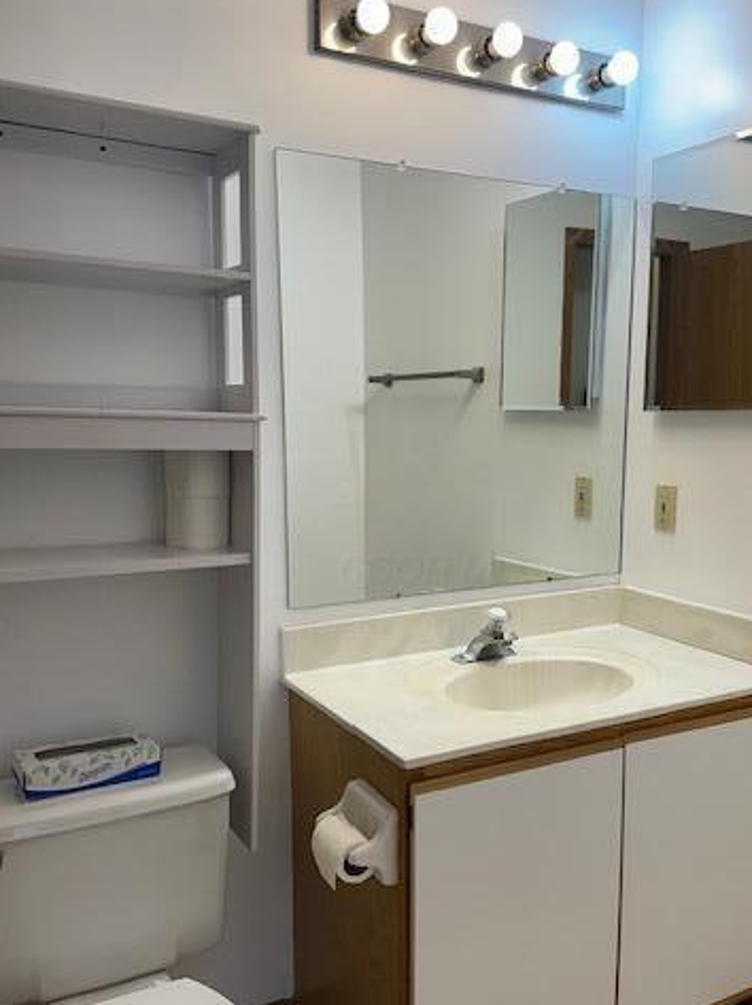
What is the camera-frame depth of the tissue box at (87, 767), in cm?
172.4
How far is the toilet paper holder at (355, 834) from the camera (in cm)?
163.5
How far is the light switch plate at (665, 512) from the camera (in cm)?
234.4
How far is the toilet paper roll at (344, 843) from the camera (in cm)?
167.8
